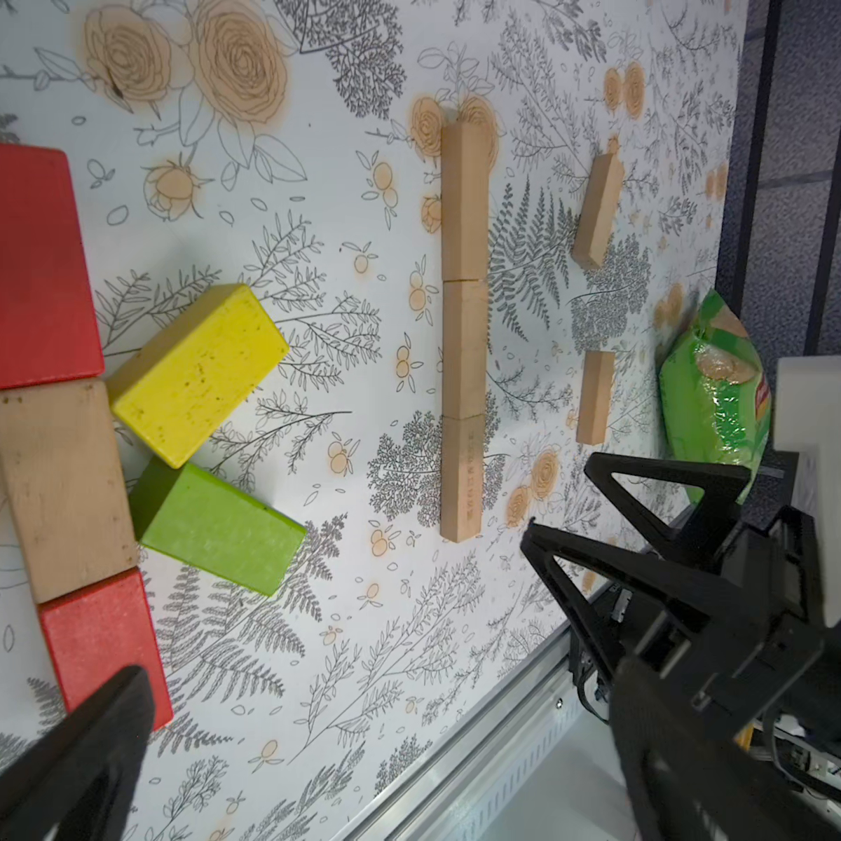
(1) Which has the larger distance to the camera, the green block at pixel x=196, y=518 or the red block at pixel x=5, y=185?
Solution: The green block.
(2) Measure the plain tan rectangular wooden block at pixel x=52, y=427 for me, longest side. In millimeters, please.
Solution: About 58 mm.
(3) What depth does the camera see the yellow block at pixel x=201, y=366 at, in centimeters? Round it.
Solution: About 16 cm.
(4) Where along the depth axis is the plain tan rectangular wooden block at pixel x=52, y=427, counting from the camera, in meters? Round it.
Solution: About 0.13 m.
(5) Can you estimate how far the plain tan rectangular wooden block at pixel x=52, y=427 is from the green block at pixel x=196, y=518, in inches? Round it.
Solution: About 2 in.
